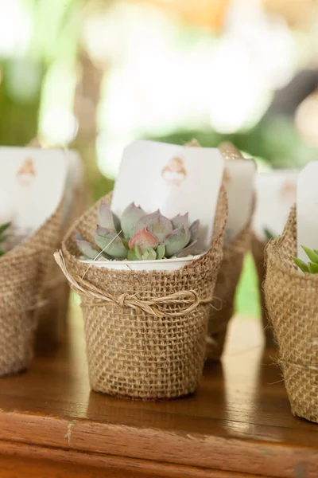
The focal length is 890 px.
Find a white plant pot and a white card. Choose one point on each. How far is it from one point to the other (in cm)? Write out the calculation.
White plant pot: at (142, 264), depth ≈ 38.6 cm
White card: at (171, 182), depth ≈ 43.6 cm
Offset across the image ≈ 4.1 cm
Depth offset = 43.6 − 38.6 = 5.0 cm
Distance = √(offset across the image² + depth offset²) = √(4.1² + 5.0²) = 6.5 cm
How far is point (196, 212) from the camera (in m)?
0.429
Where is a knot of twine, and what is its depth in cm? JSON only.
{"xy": [133, 299], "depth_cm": 38.6}
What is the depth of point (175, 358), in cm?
39.9
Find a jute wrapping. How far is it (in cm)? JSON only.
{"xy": [145, 318], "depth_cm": 39.2}
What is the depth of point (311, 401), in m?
0.370
